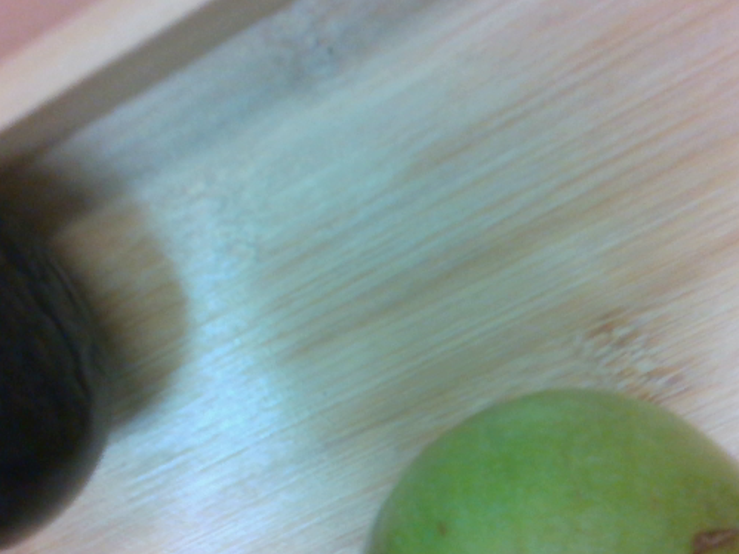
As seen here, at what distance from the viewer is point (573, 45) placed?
15.6 cm

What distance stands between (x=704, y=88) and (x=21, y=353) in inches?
4.81

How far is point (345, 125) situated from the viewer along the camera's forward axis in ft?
0.530

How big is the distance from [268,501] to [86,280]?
59mm

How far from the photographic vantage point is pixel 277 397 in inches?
7.07

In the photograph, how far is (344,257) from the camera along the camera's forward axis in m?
0.170

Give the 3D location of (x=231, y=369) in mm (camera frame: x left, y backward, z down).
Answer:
(27, -178, 18)

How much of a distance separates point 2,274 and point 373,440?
0.078 metres

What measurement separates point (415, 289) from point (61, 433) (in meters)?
0.068

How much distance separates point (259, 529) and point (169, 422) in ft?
0.098

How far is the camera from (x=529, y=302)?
0.171 meters

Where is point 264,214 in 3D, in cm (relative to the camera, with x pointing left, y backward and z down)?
(2.0, -16.8, -1.2)

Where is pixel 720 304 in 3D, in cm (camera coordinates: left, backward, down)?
(-6.5, -17.0, 0.5)

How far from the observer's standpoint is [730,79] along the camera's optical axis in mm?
157

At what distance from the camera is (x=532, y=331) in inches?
6.80

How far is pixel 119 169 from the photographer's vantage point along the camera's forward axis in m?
0.165

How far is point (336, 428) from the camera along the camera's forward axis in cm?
18.1

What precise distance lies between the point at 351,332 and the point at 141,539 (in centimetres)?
6.5
